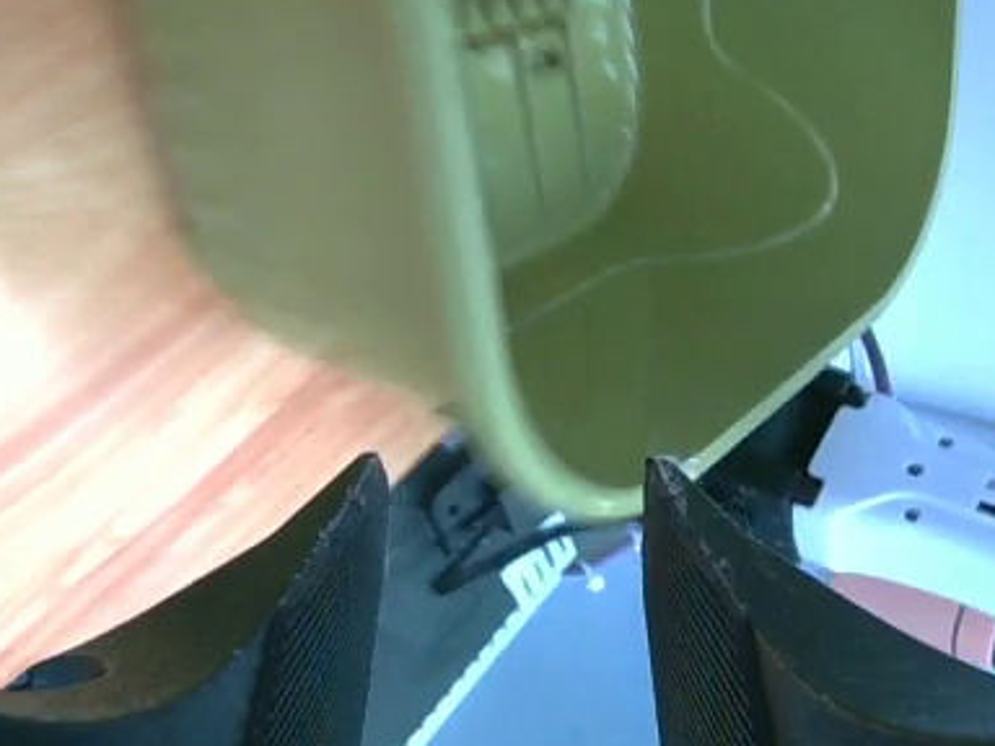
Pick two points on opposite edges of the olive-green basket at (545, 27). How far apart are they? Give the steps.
True size ≈ 28.9 cm
Edges: (154, 117), (947, 117)
Size in pixels = 947 - 154 = 793 px
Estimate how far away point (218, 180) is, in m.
0.297
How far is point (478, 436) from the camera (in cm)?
23.4
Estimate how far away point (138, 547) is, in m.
0.356
